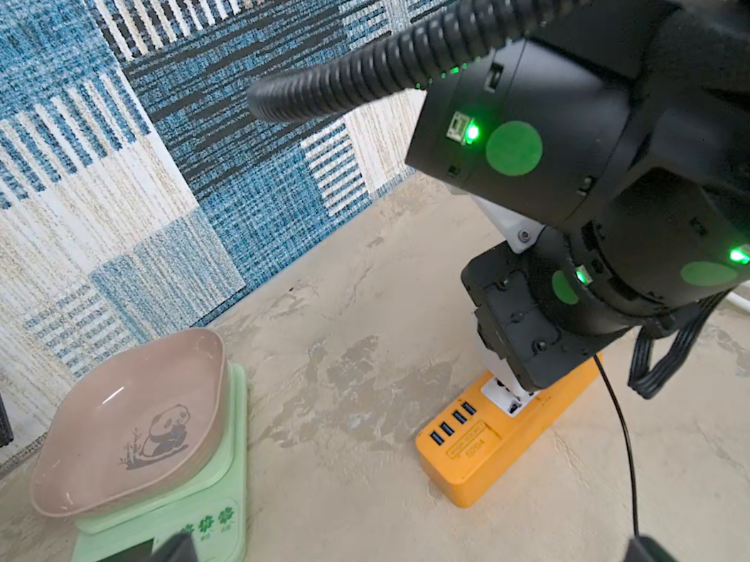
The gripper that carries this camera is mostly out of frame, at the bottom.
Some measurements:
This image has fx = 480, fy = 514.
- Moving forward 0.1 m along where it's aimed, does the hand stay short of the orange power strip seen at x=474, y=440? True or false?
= True.
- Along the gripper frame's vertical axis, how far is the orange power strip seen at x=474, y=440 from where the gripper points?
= Down: 0.144 m.
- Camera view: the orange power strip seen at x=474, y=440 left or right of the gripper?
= right
